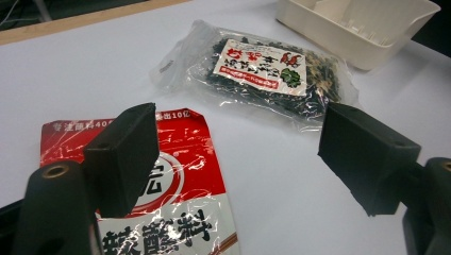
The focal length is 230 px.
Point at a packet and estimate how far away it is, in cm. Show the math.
Location: (239, 67)
Endpoints: (169, 53), (356, 103)
Size in pixels = √((356 − 169)² + (103 − 53)²) = 194 px
Actual size ≈ 27.5 cm
Distance from the camera = focal length × actual size ÷ size in pixels = 230 × 27.5 ÷ 194 = 32.6 cm
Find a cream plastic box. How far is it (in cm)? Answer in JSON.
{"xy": [362, 29], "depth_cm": 46.1}
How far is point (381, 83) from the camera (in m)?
0.38
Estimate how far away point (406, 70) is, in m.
0.41
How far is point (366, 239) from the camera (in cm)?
21.0
